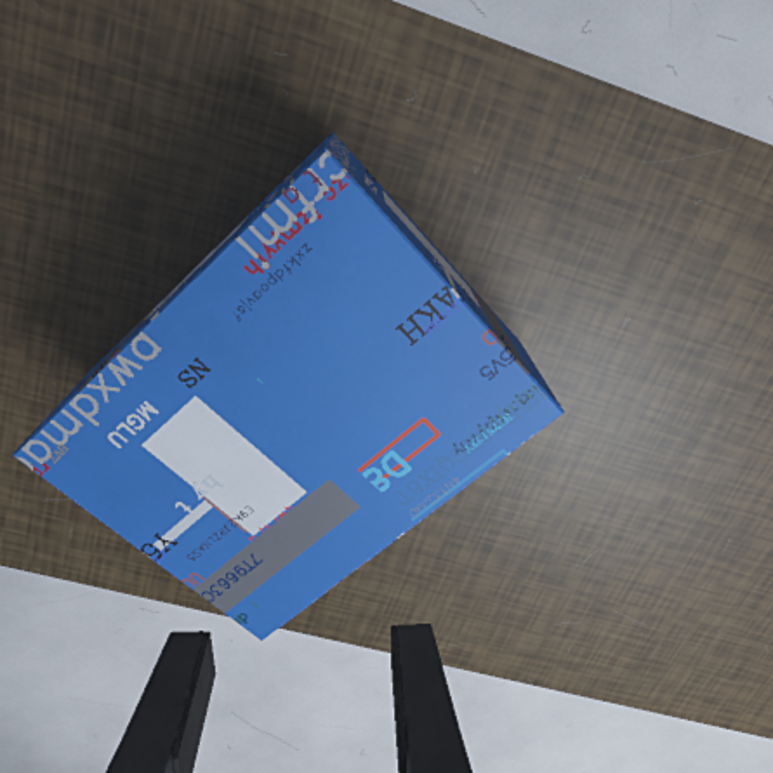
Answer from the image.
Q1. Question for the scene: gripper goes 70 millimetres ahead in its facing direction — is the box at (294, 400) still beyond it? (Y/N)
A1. Y

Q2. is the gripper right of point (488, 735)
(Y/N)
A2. N

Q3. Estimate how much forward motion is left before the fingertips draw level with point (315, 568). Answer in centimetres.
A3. 9.0 centimetres

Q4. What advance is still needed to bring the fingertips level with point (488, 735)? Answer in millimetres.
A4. 155 millimetres

